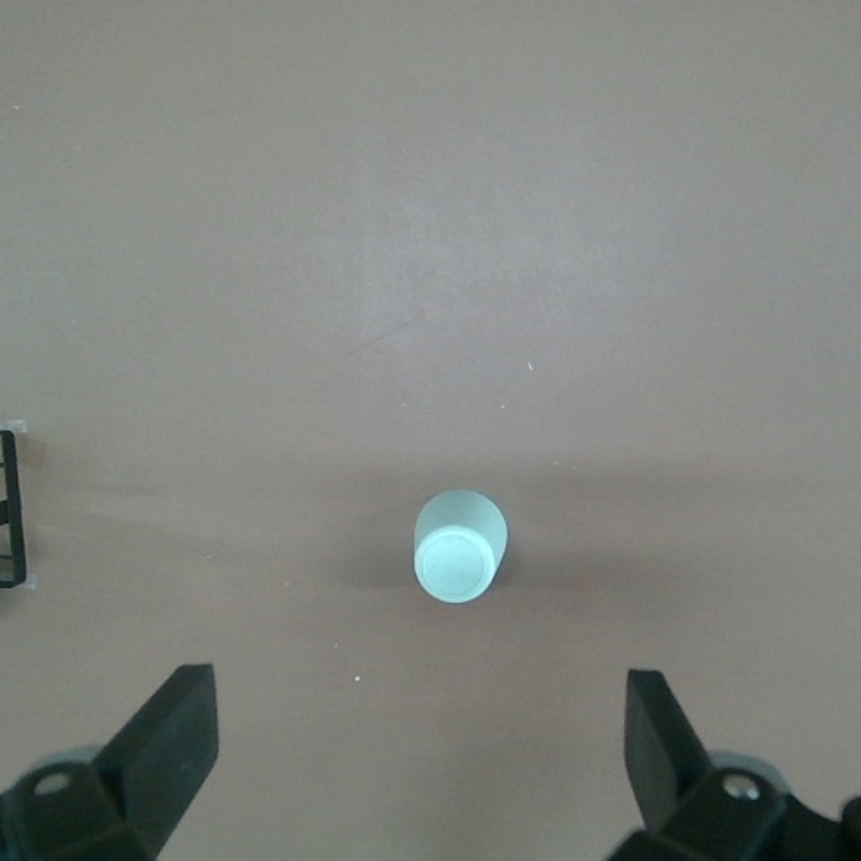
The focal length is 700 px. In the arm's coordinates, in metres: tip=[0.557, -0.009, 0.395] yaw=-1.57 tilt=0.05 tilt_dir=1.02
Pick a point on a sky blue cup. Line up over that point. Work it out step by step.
Sky blue cup: at (460, 530)
Where the gripper would land: (478, 463)
Offset right in the picture ≈ -0.011 m
Offset up in the picture ≈ -0.036 m
Picture right, in the arm's axes = (cos(yaw), sin(yaw)) = (cos(-1.57), sin(-1.57)) = (0.001, -1.000)
Picture up, in the arm's axes = (-sin(yaw), cos(yaw)) = (1.000, 0.001)
Move = offset right * picture right + offset up * picture up = -0.011 * (0.001, -1.000) + (-0.036) * (1.000, 0.001) = (-0.036, 0.011) m
Goal = tip + move = (0.557, -0.009) + (-0.036, 0.011) = (0.521, 0.002) m
Length of the move = sqrt((-0.036)^2 + 0.011^2) = 0.038 m
Lined up before moving (within 0.02 m)? 0.038 >= 0.02, so no
